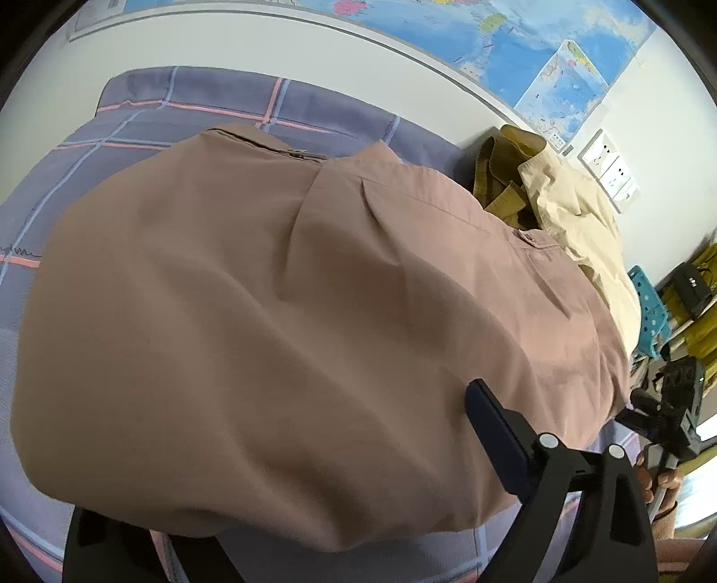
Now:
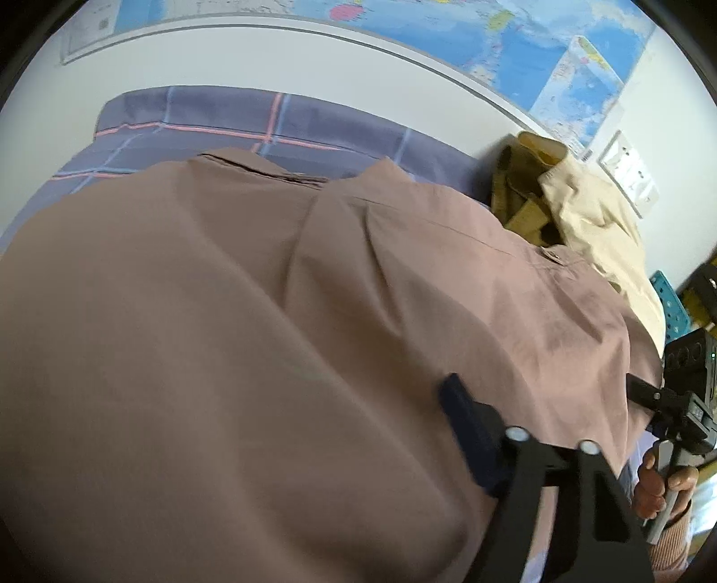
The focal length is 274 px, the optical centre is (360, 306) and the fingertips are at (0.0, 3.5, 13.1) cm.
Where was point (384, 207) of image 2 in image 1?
[377, 184]
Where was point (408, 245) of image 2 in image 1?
[398, 218]
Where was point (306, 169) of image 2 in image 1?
[307, 148]
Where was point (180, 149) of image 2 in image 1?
[186, 125]
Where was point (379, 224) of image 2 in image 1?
[374, 197]
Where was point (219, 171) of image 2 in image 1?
[230, 145]
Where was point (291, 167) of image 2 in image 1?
[294, 145]
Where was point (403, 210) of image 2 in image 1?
[393, 188]
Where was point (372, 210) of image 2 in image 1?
[366, 186]
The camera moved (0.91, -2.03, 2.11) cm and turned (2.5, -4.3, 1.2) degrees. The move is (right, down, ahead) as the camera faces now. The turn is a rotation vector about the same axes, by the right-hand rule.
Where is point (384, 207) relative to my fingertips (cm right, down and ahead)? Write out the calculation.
Same point in image 1: (377, 184)
Lens distortion: too large to triangulate
Depth by eye ~ 14.8 cm
Right of the camera ~ 1.4 cm
Down from the camera ~ -5.6 cm
Offset = (right, down, depth) - fingertips = (1.4, -5.6, 14.8) - (0.0, 3.5, 13.1) = (1.4, -9.1, 1.7) cm
Between the fingers? no
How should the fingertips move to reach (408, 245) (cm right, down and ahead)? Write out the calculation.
Same point in image 1: (398, 218)
Lens distortion: too large to triangulate
Depth by eye ~ 13.6 cm
Right of the camera = (x - centre x) * depth / focal length = (408 - 360) * 13.6 / 274 = 2.4 cm
Down from the camera = (y - centre y) * depth / focal length = (245 - 306) * 13.6 / 274 = -3.0 cm
Offset = (right, down, depth) - fingertips = (2.4, -3.0, 13.6) - (0.0, 3.5, 13.1) = (2.4, -6.5, 0.5) cm
Between the fingers? no
